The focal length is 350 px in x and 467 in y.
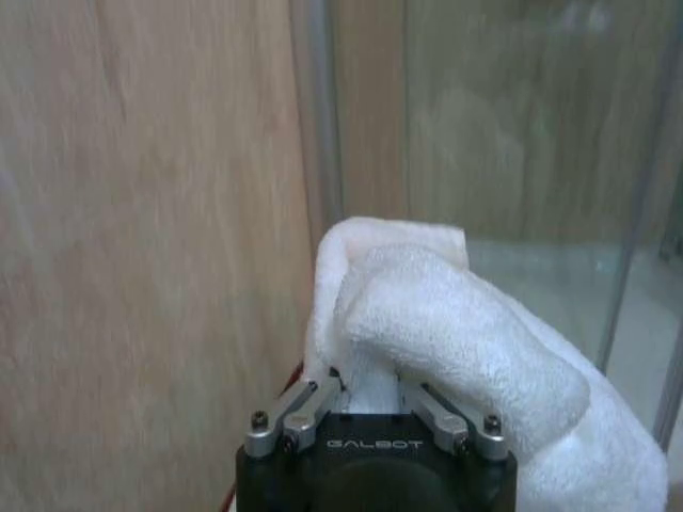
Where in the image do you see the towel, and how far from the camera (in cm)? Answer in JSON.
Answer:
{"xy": [448, 352], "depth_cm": 14.0}

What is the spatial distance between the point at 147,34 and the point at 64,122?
0.248 ft

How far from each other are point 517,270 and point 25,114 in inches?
19.74

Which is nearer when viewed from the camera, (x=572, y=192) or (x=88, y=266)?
(x=88, y=266)

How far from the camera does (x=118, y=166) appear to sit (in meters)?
0.219

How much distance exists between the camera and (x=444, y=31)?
1.369 feet

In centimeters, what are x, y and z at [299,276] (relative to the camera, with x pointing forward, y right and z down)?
(47.1, -6.2, 1.8)

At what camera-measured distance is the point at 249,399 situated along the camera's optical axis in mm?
370

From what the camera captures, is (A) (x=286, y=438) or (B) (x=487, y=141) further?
(B) (x=487, y=141)

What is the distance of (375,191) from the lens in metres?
0.500

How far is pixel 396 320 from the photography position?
0.145m

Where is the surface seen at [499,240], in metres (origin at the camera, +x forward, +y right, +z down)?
(0.481, 0.214, -0.019)

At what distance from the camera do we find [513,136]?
0.439 meters

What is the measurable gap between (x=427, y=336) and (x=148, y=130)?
21.3cm

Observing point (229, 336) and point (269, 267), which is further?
point (269, 267)

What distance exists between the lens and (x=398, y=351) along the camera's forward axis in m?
0.145

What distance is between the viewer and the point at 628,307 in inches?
17.24

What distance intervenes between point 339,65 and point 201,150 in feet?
0.776
